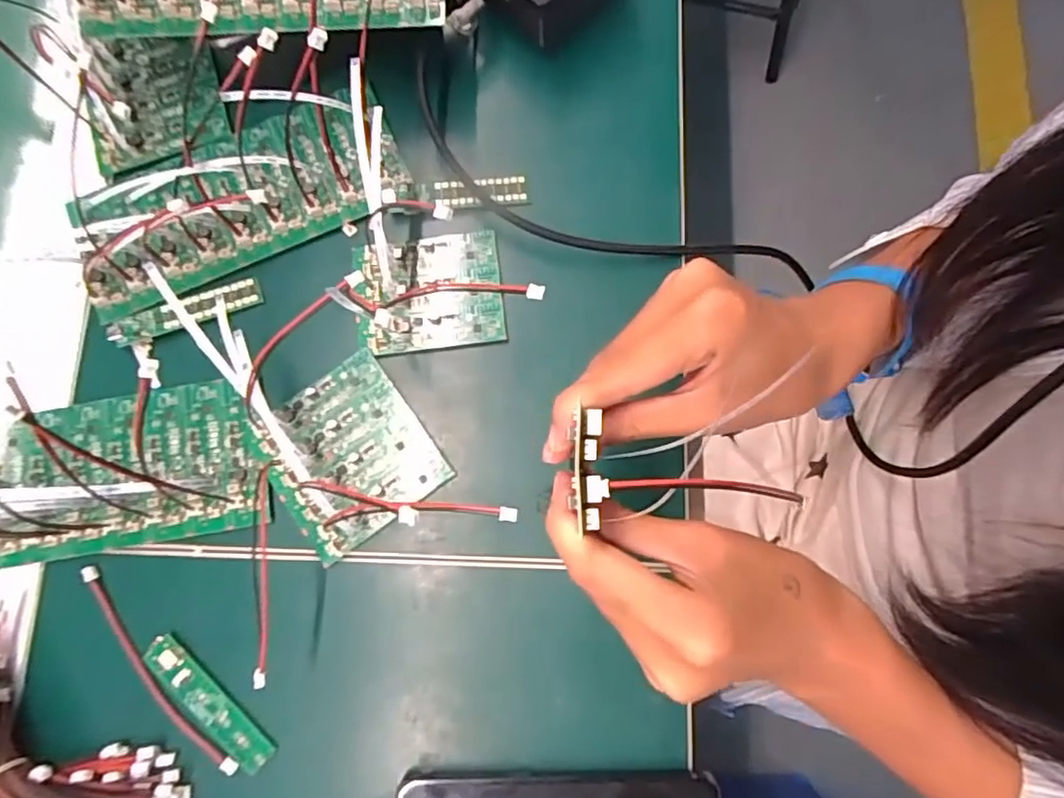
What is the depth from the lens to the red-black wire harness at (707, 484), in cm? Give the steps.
Edges: (585, 492), (798, 493)
Physical span across the line of sight: about 7.2 cm
Span in the image = sqrt((798 - 585)^2 + (493 - 492)^2) = 213 px
Focal length: about 620 px
Depth = focal length * physical span / span in the image = 620 * 7.2 / 213 = 21.0 cm
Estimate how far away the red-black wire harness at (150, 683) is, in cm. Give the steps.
Edges: (81, 569), (228, 775)
Physical span across the line of sight: about 13.3 cm
Span in the image = sqrt((228 - 81)^2 + (775 - 569)^2) = 253 px
Depth = focal length * physical span / span in the image = 620 * 13.3 / 253 = 32.6 cm
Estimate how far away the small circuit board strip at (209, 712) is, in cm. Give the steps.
Edges: (150, 643), (265, 764)
Physical span across the line of sight: about 8.5 cm
Span in the image = sqrt((265 - 150)^2 + (764 - 643)^2) = 167 px
Depth = focal length * physical span / span in the image = 620 * 8.5 / 167 = 31.6 cm
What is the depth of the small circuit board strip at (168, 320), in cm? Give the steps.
Edges: (106, 339), (259, 285)
Physical span across the line of sight: about 9.3 cm
Span in the image = sqrt((259 - 106)^2 + (339 - 285)^2) = 162 px
Depth = focal length * physical span / span in the image = 620 * 9.3 / 162 = 35.6 cm
